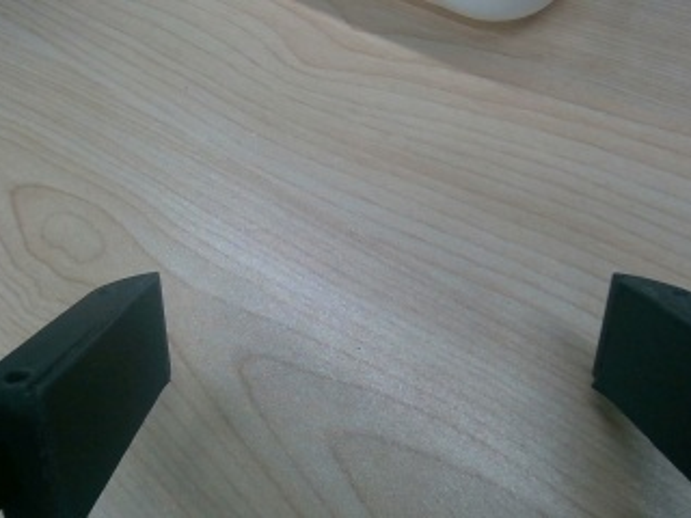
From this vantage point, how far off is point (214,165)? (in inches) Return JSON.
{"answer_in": 5.6}
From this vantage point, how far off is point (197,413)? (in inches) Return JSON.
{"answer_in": 4.1}
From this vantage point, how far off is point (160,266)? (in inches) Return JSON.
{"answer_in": 4.9}
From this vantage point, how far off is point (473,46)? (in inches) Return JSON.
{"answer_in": 6.3}
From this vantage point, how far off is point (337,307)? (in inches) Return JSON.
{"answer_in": 4.5}
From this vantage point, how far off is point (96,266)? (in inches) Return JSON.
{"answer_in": 5.0}
